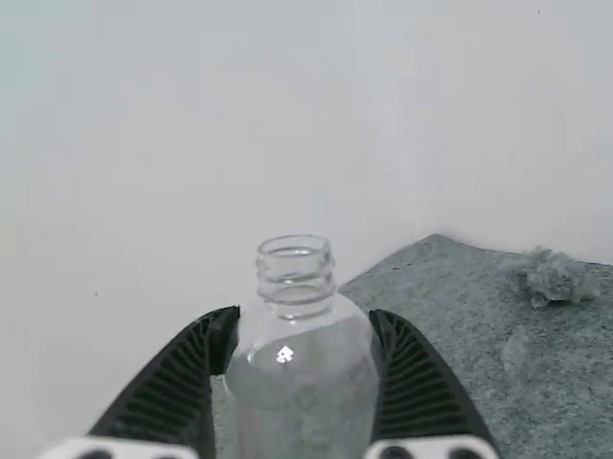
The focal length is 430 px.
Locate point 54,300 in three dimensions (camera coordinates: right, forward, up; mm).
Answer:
(-257, 427, -69)

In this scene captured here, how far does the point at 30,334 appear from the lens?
16.45 inches

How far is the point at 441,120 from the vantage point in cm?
56.6

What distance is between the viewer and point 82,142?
42.8cm

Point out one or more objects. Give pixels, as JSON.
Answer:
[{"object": "clear plastic bottle", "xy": [296, 368]}]

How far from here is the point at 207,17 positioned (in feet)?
1.57

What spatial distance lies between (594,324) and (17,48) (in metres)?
0.56

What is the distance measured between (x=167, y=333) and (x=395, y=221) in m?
0.35

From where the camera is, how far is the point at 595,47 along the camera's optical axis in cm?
39.8

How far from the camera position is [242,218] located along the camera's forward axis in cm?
52.1

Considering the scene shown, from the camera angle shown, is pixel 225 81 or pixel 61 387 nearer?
pixel 61 387

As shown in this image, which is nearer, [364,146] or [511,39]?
[511,39]

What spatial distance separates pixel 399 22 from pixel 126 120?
1.181 feet

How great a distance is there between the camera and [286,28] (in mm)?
530

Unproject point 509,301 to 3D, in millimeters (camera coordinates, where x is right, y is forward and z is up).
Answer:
(194, 435, -72)

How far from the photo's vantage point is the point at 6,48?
39.0cm

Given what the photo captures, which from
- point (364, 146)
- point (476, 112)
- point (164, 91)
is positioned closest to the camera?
point (164, 91)

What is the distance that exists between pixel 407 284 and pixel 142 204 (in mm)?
324
